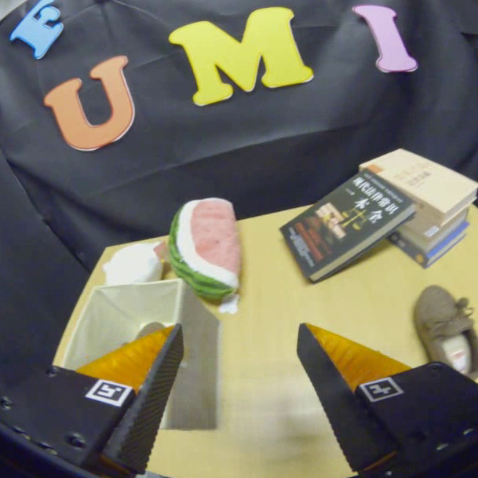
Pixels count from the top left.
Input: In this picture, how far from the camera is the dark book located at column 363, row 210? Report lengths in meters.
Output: Around 0.479 meters.
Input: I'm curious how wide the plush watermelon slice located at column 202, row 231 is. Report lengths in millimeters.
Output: Around 146 millimeters.
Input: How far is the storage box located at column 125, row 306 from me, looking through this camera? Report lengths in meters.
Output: Around 0.428 meters.
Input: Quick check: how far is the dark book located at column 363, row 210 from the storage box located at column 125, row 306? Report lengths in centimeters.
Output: Around 52.4 centimeters.
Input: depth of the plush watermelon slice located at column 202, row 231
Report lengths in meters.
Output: Around 0.510 meters.
